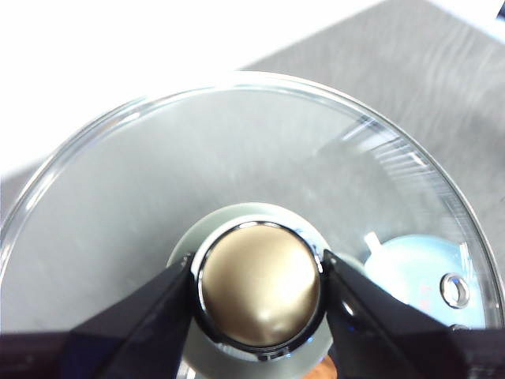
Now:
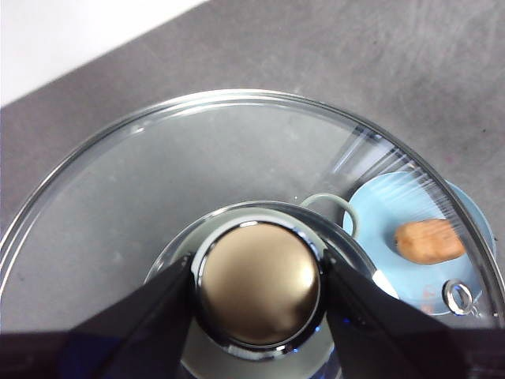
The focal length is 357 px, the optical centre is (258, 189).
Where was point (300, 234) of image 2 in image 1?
moved
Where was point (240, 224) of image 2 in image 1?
moved
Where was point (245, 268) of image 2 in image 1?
moved
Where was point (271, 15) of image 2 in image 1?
hidden
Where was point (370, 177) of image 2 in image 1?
[387, 240]
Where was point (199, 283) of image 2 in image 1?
moved
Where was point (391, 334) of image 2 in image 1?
on the gripper
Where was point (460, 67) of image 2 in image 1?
[476, 138]
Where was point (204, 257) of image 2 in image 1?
moved
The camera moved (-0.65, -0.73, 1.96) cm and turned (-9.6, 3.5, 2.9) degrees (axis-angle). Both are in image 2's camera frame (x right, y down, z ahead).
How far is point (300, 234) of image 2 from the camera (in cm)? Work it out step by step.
Same point in image 1: it moved, so can't triangulate
Depth ≈ 11.2 cm
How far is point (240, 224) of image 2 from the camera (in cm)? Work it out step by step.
Same point in image 1: it moved, so can't triangulate
Depth ≈ 11.2 cm
